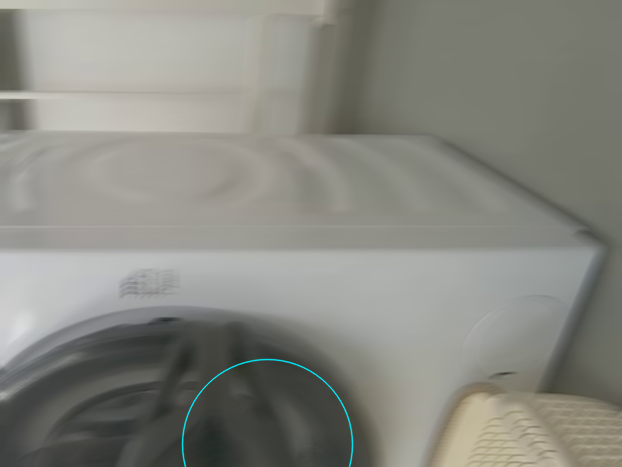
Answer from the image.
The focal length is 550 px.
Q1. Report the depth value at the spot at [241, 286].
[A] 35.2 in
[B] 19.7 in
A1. [B]

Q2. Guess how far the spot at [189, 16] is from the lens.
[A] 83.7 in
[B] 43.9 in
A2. [B]

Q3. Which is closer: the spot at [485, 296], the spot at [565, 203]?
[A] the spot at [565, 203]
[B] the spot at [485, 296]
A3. [B]

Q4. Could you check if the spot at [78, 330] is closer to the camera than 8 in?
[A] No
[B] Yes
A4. [A]

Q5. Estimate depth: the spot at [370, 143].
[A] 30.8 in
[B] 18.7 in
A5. [A]

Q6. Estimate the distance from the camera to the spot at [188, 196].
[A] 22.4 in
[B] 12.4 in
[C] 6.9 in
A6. [A]

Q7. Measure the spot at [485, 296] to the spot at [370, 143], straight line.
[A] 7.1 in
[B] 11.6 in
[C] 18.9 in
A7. [B]

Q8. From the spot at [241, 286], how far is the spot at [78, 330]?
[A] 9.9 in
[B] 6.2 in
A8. [B]

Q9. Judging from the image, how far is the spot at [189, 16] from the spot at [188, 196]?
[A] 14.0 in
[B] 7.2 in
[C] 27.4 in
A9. [C]

